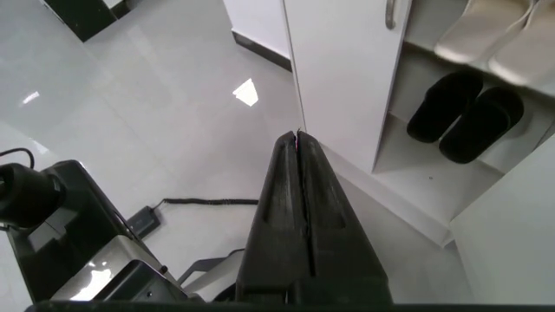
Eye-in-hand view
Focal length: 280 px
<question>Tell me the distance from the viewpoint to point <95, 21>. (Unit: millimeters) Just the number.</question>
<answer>1677</answer>
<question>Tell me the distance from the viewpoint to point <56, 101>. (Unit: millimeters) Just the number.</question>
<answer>1486</answer>
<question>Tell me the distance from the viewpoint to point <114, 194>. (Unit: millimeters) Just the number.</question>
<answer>1143</answer>
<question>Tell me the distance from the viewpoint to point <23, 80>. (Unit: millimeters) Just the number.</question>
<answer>1647</answer>
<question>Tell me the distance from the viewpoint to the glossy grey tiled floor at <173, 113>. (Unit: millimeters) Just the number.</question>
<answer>1275</answer>
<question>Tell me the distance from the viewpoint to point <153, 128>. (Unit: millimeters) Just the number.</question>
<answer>1257</answer>
